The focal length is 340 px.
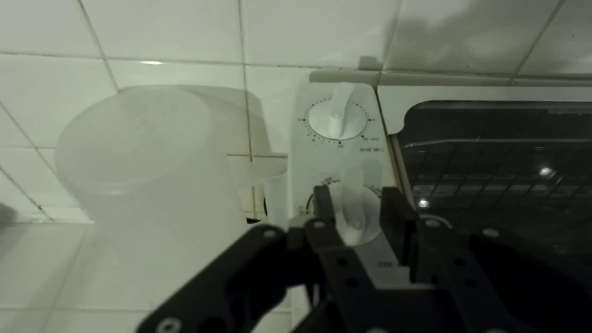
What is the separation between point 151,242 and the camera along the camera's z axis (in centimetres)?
27.3

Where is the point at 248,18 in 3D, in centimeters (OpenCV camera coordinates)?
(-3.6, -11.0, 24.9)

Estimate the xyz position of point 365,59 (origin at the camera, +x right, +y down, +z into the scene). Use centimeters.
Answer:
(5.5, -8.8, 27.6)

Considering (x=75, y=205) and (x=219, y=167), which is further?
(x=75, y=205)

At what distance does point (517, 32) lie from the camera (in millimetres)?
257

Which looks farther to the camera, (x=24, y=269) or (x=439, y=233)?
(x=24, y=269)

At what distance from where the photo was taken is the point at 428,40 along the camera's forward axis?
26.3 centimetres

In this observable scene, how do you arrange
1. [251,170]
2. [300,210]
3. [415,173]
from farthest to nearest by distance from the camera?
[251,170] > [415,173] > [300,210]

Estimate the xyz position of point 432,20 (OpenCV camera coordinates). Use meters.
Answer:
(0.099, -0.109, 0.250)

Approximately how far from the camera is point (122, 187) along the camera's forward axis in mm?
228

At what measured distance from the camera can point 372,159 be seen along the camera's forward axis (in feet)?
0.691

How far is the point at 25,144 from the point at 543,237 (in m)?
0.560

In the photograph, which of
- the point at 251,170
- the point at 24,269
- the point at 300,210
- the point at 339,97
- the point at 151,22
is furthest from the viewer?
the point at 24,269

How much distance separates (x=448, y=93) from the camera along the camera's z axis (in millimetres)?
257

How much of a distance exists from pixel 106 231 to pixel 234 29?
0.184 m

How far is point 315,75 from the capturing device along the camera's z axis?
0.287 metres

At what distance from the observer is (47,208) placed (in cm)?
44.7

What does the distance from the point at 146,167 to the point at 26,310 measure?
30.1 centimetres

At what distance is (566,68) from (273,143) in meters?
0.264

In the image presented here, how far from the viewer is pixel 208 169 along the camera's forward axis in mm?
267

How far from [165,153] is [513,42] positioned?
0.278 m

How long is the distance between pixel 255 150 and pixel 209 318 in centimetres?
28.3

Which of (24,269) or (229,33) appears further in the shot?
(24,269)
